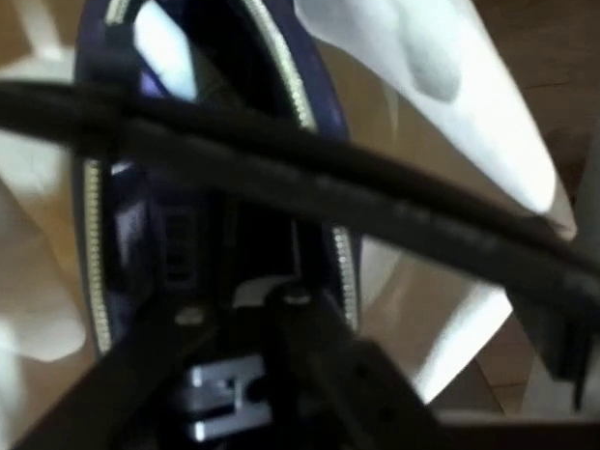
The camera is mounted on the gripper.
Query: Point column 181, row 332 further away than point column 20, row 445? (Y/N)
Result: Y
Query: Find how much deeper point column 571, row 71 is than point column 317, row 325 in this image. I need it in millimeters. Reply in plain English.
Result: Point column 571, row 71 is more remote from the camera than point column 317, row 325 by 867mm.
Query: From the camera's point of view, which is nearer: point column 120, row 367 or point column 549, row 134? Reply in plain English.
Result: Between point column 120, row 367 and point column 549, row 134, the one that comes first in depth is point column 120, row 367.
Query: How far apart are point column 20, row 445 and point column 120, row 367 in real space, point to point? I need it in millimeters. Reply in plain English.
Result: Point column 20, row 445 and point column 120, row 367 sit about 19mm from each other.
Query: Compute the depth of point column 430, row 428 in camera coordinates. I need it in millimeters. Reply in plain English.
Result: The depth of point column 430, row 428 is 87mm.
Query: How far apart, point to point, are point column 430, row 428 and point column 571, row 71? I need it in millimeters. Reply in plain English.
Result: Point column 571, row 71 lies at a distance from point column 430, row 428 of about 996mm.
